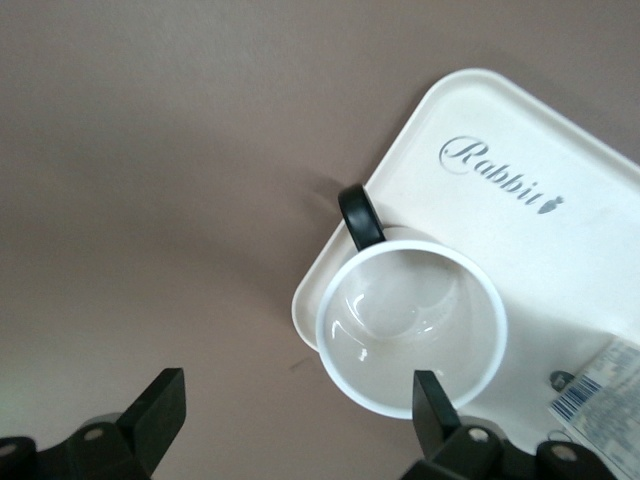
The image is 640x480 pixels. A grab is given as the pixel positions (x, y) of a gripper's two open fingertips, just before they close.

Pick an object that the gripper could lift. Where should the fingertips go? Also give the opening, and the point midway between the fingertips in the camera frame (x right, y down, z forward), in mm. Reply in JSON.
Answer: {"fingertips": [[302, 309], [416, 392]], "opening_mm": 85, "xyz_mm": [22, 64, 232]}

